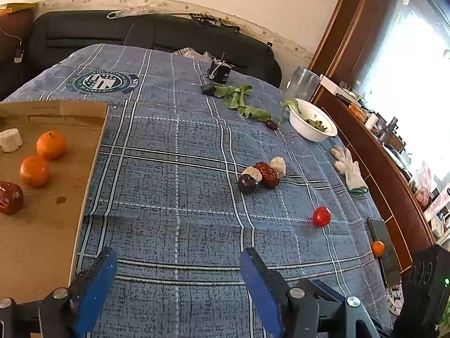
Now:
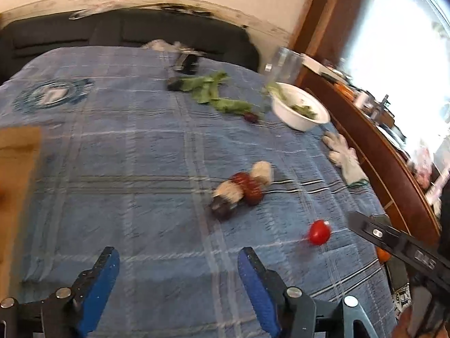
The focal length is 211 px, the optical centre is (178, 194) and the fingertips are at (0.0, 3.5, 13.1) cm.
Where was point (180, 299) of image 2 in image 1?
[215, 243]
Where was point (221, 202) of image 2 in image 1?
[246, 178]
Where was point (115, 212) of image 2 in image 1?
[164, 176]
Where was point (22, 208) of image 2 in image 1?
[91, 162]
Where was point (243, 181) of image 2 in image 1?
[262, 168]
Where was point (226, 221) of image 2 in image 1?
[249, 195]
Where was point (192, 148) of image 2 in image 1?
[224, 140]
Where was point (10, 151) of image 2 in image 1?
[71, 120]
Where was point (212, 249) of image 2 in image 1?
[239, 213]
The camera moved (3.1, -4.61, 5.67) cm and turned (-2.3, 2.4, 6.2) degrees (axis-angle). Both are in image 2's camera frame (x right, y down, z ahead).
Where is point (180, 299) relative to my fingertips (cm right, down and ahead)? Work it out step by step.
Match in image 1: (215, 243)
Lens distortion: too large to triangulate
Depth ≈ 15.4 cm
Right of the camera ≈ 0.1 cm
Down from the camera ≈ 8.4 cm
From the fingertips = (right, down, depth) - fingertips = (0.1, 8.4, 15.4) - (0.0, 3.5, 13.1) = (0.1, 4.9, 2.3) cm
Is that point where the fingertips would close? no
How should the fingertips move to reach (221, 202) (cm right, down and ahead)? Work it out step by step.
Match in image 1: (246, 178)
Lens distortion: small
With the camera's turn undone = (246, 178) rotated by (2.3, -2.4, -6.2) degrees = (234, 163)
Parallax in y = 163 - 202 = -39 px
Pixels from centre = 163 - 194 = -31 px
Depth = (focal length * move down - pixels from centre * move ahead) / parallax = (211 * (-4.61) - (-31) * 5.67) / (-39) = (-972.71 - (-175.77)) / (-39) = -796.94 / (-39) = 20.4 cm
Right of the camera = (x - centre x) * depth / focal length = (221 - 178) * 20.4 / 211 = 4.2 cm
Down from the camera = (y - centre y) * depth / focal length = (202 - 194) * 20.4 / 211 = 0.8 cm
From the fingertips = (right, down, depth) - fingertips = (4.2, 0.8, 20.4) - (0.0, 3.5, 13.1) = (4.2, -2.7, 7.3) cm
Is that point where the fingertips would close? no
